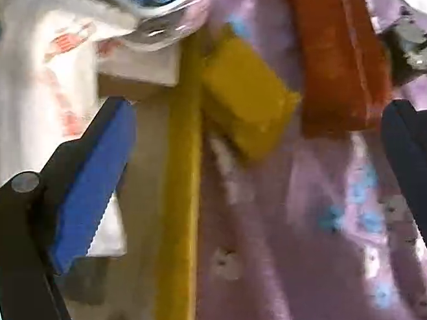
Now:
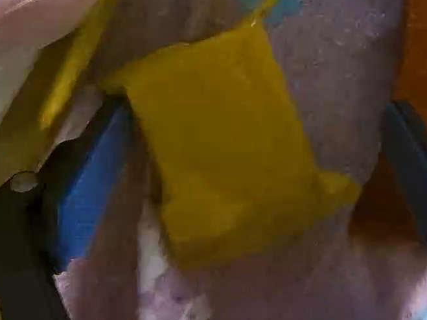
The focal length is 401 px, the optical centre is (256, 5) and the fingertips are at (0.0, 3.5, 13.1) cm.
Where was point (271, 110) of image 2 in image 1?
[266, 76]
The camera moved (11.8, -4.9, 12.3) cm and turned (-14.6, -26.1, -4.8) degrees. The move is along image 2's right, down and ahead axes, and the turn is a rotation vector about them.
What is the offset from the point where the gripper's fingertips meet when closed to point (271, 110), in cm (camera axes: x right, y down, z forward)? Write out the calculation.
Same point in image 1: (266, 76)
Lens distortion: small
Corrected for the turn = (266, 76) rotated by (14.6, 26.1, 4.8) degrees = (462, -17)
Shift in x = 462 - 271 = 191 px
Pixels from centre = 462 - 256 = 206 px
Depth = (focal length * move right - pixels from centre * move ahead) / shift = (401 * 11.8 - 206 * 12.3) / 191 = (4731.8 - 2533.8) / 191 = 2198 / 191 = 11.5 cm
Right of the camera = (x - centre x) * depth / focal length = (271 - 256) * 11.5 / 401 = 0.4 cm
Down from the camera = (y - centre y) * depth / focal length = (110 - 5) * 11.5 / 401 = 3.0 cm
From the fingertips = (right, down, depth) - fingertips = (0.4, 3.0, 11.5) - (0.0, 3.5, 13.1) = (0.4, -0.5, -1.6) cm
Between the fingers? yes
